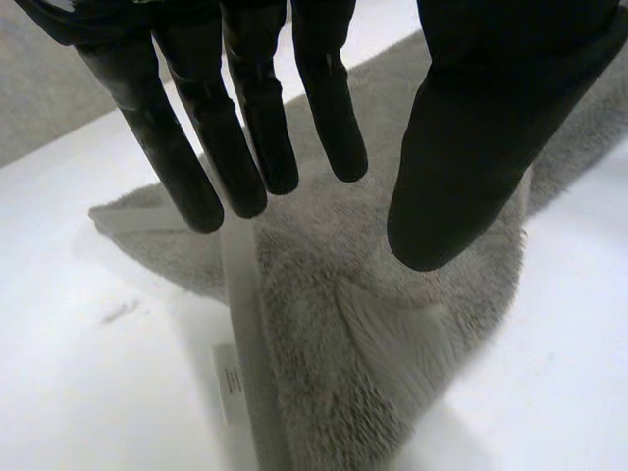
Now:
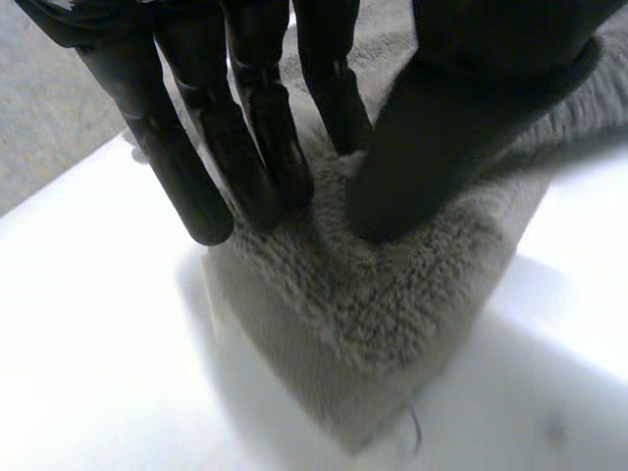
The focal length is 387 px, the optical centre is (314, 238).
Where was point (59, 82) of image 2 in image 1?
[59, 73]
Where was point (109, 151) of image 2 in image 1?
[91, 132]
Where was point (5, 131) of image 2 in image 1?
[13, 104]
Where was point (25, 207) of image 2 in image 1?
[22, 163]
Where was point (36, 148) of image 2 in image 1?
[35, 119]
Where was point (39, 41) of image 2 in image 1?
[48, 41]
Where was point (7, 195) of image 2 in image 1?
[8, 151]
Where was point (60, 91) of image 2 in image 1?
[59, 79]
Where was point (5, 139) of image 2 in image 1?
[12, 109]
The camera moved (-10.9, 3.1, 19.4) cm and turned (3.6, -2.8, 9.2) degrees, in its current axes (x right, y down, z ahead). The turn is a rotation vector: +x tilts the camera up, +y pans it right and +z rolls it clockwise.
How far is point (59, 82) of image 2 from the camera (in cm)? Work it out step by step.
In image 1: (59, 73)
Lens distortion: small
Without the rotation = (59, 73) rotated by (-3.6, 2.8, -9.2) degrees = (70, 144)
Parallax in y = 144 - 82 = 62 px
Pixels from centre = 144 - 238 = -94 px
Depth = (focal length × move down - pixels from centre × move ahead) / parallax = (387 × 3.1 - (-94) × 19.4) / 62 = (1199.7 - (-1823.6)) / 62 = 3023.3 / 62 = 48.8 cm
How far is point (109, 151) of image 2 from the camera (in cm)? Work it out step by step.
In image 1: (91, 132)
Lens distortion: small
Without the rotation = (91, 132) rotated by (-3.6, 2.8, -9.2) degrees = (106, 194)
Parallax in y = 194 - 151 = 43 px
Pixels from centre = 194 - 238 = -44 px
Depth = (focal length × move down - pixels from centre × move ahead) / parallax = (387 × 3.1 - (-44) × 19.4) / 43 = (1199.7 - (-853.6)) / 43 = 2053.3 / 43 = 47.8 cm
